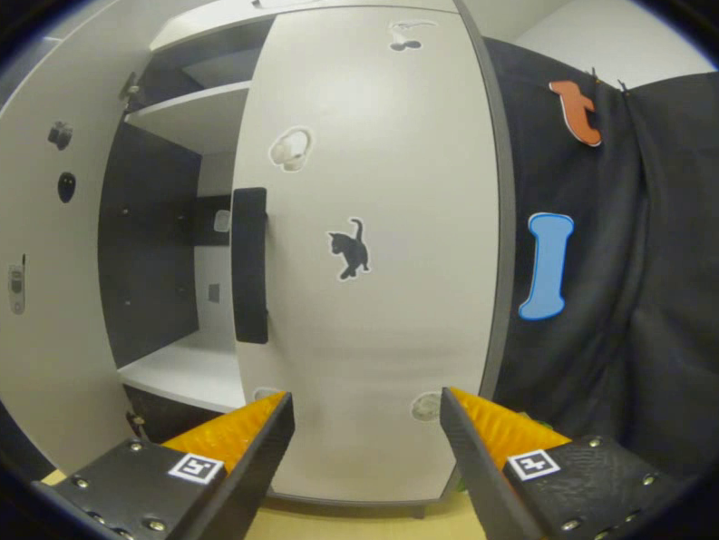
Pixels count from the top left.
**Question:** Is it the case that the spot at 247,136 is closer to the camera than the spot at 519,135?
**Answer:** Yes

**Question:** the depth at the white shelf @ 191,371? Tell me briefly.
**Answer:** 35.5 cm.

**Question:** Give me the depth of the spot at 298,217. Answer in a sentence.
**Answer:** I'd estimate 24.9 cm.

